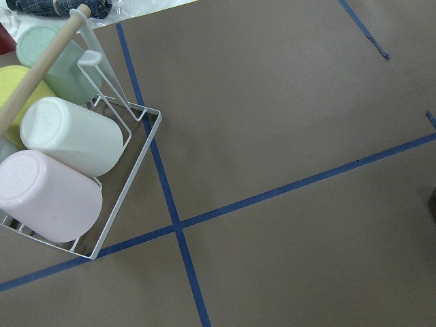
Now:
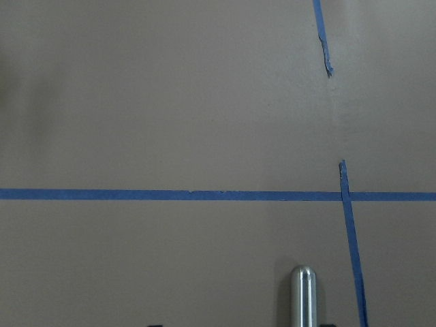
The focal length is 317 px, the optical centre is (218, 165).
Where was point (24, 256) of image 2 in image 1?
[259, 241]
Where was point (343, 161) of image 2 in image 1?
[427, 111]
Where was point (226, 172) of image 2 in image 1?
[354, 147]
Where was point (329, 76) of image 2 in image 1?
[388, 60]
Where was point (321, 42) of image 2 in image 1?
[370, 40]
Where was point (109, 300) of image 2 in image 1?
[324, 251]
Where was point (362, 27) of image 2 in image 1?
[393, 18]
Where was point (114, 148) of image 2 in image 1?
[277, 159]
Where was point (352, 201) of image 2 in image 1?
out of view
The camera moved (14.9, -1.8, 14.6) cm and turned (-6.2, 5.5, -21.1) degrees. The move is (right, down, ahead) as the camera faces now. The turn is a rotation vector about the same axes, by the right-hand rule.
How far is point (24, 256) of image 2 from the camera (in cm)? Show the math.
Same point in image 1: (259, 241)
Lens distortion: small
Corrected for the turn = (259, 241) rotated by (6.2, -5.5, 21.1) degrees = (205, 210)
Parallax in x = 205 - 24 = 181 px
Pixels from centre = 205 - 218 = -13 px
Depth = (focal length * move right - pixels from centre * move ahead) / parallax = (317 * 14.9 - (-13) * 14.6) / 181 = (4723.3 - (-189.8)) / 181 = 4913.1 / 181 = 27.1 cm
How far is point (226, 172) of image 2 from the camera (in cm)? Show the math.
Same point in image 1: (354, 147)
Lens distortion: small
Corrected for the turn = (354, 147) rotated by (6.2, -5.5, 21.1) degrees = (324, 158)
Parallax in x = 324 - 226 = 98 px
Pixels from centre = 324 - 218 = 106 px
Depth = (focal length * move right - pixels from centre * move ahead) / parallax = (317 * 14.9 - 106 * 14.6) / 98 = (4723.3 - 1547.6) / 98 = 3175.7 / 98 = 32.4 cm
